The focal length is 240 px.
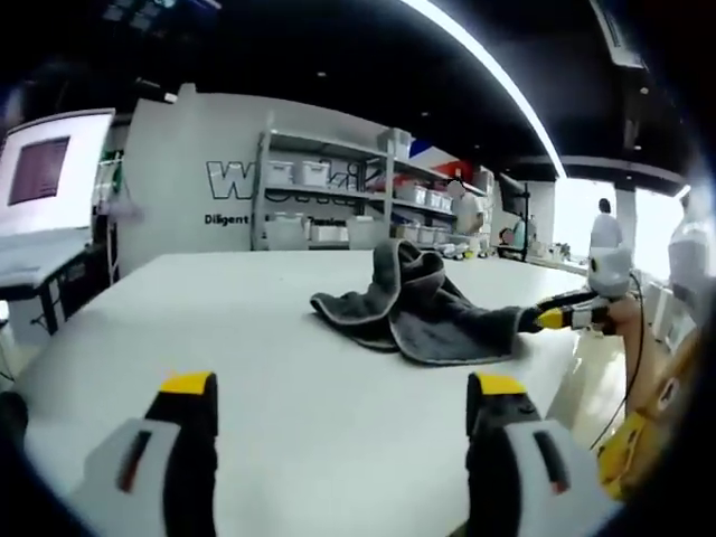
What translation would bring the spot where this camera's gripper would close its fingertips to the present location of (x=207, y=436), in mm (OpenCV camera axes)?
(-51, 12, -66)

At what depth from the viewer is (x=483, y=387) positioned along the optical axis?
0.081 meters

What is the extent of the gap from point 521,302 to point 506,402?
57.6 cm

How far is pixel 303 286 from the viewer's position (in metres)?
0.557

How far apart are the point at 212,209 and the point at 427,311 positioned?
2.689m

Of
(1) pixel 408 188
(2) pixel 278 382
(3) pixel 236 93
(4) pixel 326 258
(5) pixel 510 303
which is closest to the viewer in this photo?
(2) pixel 278 382

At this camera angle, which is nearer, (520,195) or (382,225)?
(520,195)

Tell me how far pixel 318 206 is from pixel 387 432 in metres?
3.034

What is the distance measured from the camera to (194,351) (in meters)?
0.226

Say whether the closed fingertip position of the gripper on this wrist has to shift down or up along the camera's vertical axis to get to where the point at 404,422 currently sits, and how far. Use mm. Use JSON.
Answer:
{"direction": "down", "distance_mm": 77}

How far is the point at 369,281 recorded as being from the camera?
64.1cm

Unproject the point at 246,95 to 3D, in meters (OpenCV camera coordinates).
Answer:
(-1.335, -2.186, 2.155)

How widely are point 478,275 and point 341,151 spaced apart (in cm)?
242.4

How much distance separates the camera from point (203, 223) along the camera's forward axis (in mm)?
2258

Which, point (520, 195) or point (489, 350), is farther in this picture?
point (520, 195)

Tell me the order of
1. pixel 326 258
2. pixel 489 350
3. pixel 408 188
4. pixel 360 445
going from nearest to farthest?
pixel 360 445, pixel 489 350, pixel 326 258, pixel 408 188

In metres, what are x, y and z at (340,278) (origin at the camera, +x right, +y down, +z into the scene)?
(-0.033, 0.028, 0.672)

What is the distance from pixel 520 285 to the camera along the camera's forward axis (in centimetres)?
69.1

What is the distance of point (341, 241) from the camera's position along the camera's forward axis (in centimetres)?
261.9

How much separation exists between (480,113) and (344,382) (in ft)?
13.973

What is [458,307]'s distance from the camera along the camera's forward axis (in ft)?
1.129

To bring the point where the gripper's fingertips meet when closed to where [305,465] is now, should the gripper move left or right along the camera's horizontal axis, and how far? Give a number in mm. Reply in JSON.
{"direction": "left", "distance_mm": 28}

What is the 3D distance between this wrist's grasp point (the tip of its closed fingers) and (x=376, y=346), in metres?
0.168

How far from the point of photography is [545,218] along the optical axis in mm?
4413

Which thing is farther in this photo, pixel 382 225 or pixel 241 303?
pixel 382 225

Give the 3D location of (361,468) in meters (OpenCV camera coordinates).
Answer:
(0.007, 0.134, 0.115)

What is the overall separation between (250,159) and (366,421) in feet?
9.577
